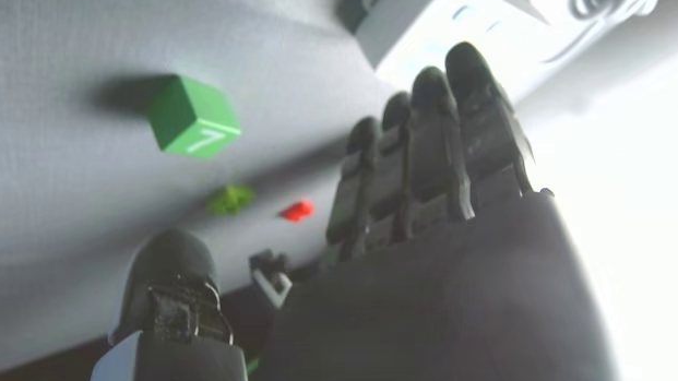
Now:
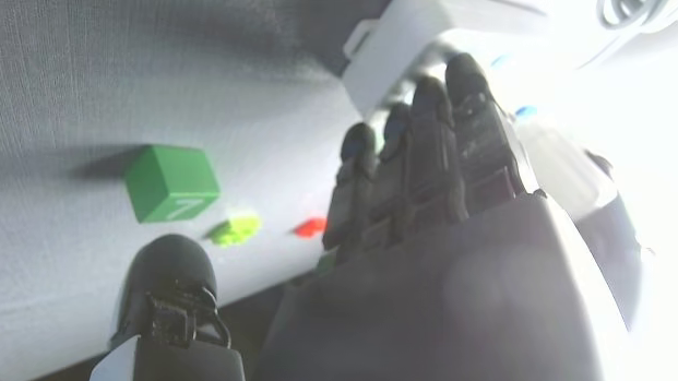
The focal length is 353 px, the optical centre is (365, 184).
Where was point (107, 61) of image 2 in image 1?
out of view
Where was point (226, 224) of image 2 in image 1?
[224, 192]
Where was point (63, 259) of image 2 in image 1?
[62, 206]
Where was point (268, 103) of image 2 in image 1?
[288, 48]
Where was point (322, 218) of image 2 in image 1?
[312, 204]
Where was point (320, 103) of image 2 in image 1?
[331, 59]
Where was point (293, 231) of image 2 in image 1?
[282, 213]
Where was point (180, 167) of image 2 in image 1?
[204, 100]
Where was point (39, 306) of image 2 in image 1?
[22, 267]
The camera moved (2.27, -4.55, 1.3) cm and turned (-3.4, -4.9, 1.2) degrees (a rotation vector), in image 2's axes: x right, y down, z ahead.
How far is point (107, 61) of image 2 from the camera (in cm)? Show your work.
In image 1: out of view, so can't triangulate
Depth ≈ 12.1 cm
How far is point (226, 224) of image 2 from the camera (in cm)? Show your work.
In image 1: (224, 192)
Lens distortion: small
Corrected for the turn = (224, 192) rotated by (3.4, 4.9, -1.2) degrees = (258, 174)
Parallax in y = 174 − 224 = -50 px
Pixels from centre = 174 − 184 = -10 px
Depth = (focal length × move down − pixels from centre × move ahead) / parallax = (353 × (-4.55) − (-10) × 1.3) / (-50) = (-1606.15 − (-13)) / (-50) = -1593.15 / (-50) = 31.9 cm
